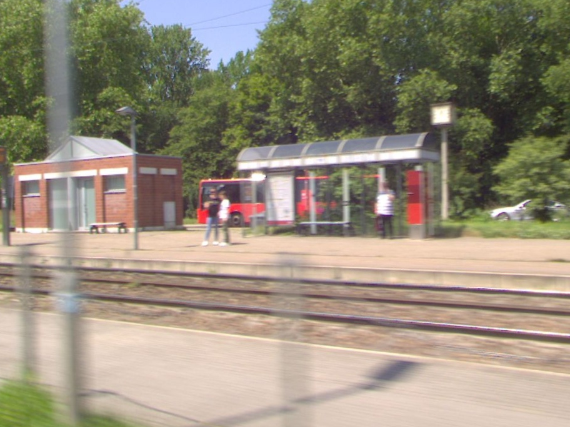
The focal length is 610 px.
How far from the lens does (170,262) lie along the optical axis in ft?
46.2

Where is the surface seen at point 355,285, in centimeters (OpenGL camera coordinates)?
(124, -121, -1071)

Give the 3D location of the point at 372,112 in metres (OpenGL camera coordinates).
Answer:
(7.37, 8.11, -50.72)

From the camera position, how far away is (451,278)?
10344 mm

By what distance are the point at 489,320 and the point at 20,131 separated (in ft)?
192

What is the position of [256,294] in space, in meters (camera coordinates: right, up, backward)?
(-0.45, -1.28, -10.05)

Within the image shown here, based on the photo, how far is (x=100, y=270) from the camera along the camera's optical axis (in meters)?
14.4

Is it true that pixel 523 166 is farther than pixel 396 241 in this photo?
Yes

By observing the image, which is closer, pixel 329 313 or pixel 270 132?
pixel 329 313

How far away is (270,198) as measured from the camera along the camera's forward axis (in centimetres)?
2220

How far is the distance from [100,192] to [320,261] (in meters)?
17.7

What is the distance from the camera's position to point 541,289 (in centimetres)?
950

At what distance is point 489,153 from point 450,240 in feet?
126

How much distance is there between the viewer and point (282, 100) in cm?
5236

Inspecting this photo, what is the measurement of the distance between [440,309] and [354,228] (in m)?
12.3

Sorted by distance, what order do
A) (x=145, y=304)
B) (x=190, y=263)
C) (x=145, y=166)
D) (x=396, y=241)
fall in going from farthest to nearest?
1. (x=145, y=166)
2. (x=396, y=241)
3. (x=190, y=263)
4. (x=145, y=304)

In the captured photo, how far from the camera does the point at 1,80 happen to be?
6253 centimetres

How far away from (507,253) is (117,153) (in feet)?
66.7

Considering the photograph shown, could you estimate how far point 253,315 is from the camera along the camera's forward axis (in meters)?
8.08

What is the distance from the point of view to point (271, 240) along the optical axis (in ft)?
65.8

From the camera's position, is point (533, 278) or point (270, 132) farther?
point (270, 132)

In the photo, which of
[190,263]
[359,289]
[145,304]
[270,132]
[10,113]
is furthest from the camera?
[10,113]

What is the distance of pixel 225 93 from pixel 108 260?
41071mm
